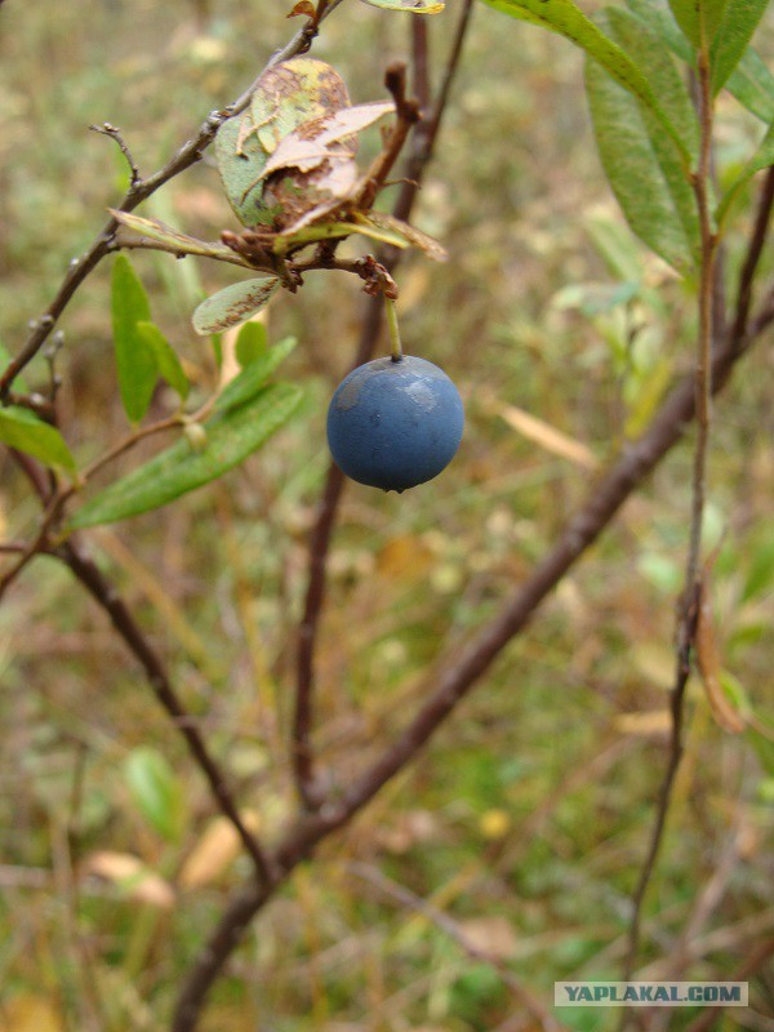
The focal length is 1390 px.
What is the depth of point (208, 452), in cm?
11.1
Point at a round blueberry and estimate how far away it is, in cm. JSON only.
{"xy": [395, 423], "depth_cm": 9.4}
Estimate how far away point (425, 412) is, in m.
0.095
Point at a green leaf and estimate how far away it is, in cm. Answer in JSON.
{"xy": [645, 148], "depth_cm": 11.4}
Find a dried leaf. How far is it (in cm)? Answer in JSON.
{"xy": [714, 666], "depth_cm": 11.6}
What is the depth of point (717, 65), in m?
0.097
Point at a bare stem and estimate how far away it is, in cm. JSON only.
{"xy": [699, 503], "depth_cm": 11.1}
